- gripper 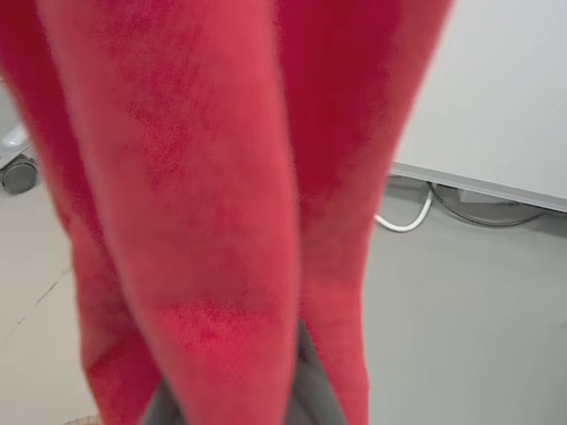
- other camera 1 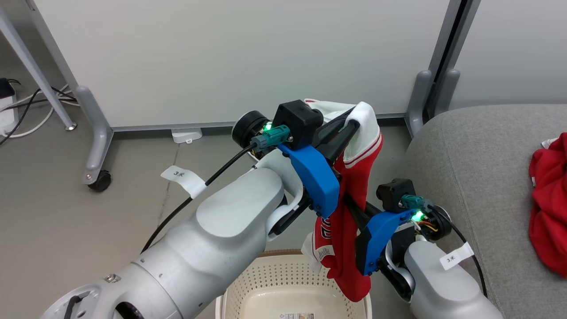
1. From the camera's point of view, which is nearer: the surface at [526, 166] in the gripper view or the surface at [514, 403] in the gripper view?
The surface at [514, 403] in the gripper view.
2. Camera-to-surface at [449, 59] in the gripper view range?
65.3 cm.
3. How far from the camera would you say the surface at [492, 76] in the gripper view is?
64.6 cm.
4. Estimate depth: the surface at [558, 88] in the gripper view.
62.8 cm.
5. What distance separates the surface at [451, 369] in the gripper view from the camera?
62.7 cm.
